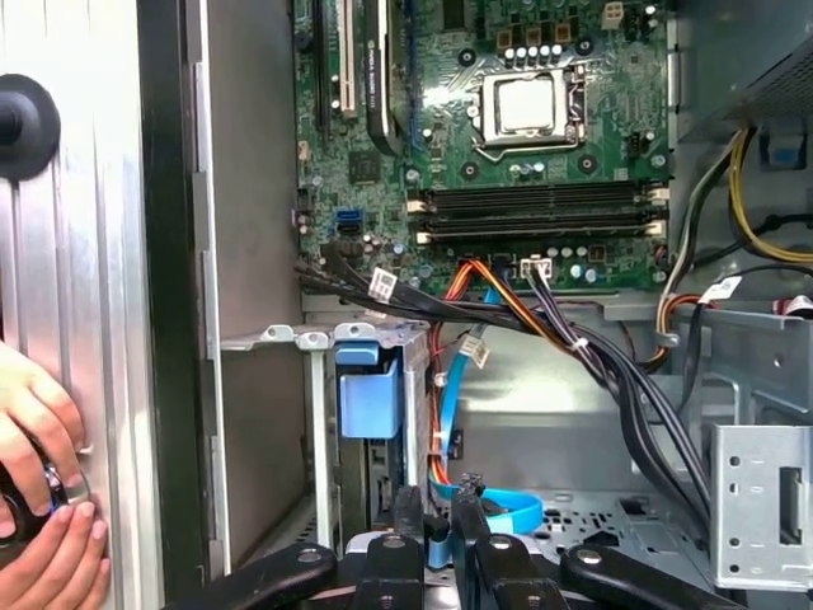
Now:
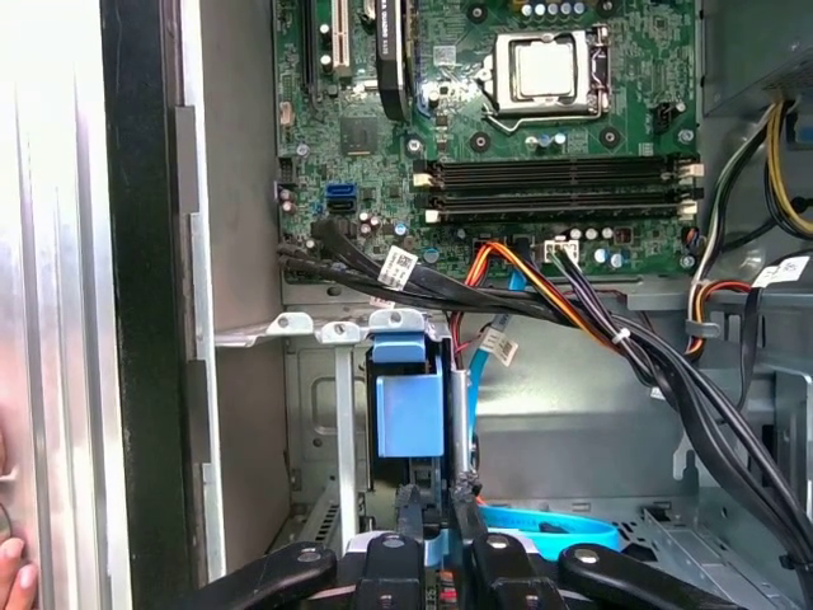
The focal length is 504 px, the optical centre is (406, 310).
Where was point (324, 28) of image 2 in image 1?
[335, 77]
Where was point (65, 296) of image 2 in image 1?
[130, 303]
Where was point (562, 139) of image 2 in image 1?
[541, 167]
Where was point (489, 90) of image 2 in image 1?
[477, 125]
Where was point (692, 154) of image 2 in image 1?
[664, 177]
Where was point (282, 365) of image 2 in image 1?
[301, 363]
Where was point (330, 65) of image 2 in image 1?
[339, 109]
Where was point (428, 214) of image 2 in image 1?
[419, 236]
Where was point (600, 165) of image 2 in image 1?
[576, 190]
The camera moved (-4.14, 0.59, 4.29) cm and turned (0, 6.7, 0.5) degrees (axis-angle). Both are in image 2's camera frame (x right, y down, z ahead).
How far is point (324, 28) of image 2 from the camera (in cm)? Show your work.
Same point in image 1: (335, 77)
Lens distortion: small
Corrected for the turn = (335, 77) rotated by (0, -6.7, -0.5) degrees = (271, 72)
Disparity in x = 271 - 324 = -53 px
Pixels from centre = 271 - 406 = -135 px
Depth = (focal length * move right - pixels from centre * move ahead) / disparity = (504 * (-4.14) - (-135) * 4.29) / (-53) = (-2086.56 - (-579.15)) / (-53) = -1507.41 / (-53) = 28.4 cm
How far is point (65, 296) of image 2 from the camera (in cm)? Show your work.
Same point in image 1: (130, 303)
Lens distortion: small
Corrected for the turn = (130, 303) rotated by (0, -6.7, -0.5) degrees = (48, 305)
Disparity in x = 48 - 65 = -17 px
Pixels from centre = 48 - 406 = -358 px
Depth = (focal length * move right - pixels from centre * move ahead) / disparity = (504 * (-4.14) - (-358) * 4.29) / (-17) = (-2086.56 - (-1535.82)) / (-17) = -550.74 / (-17) = 32.4 cm
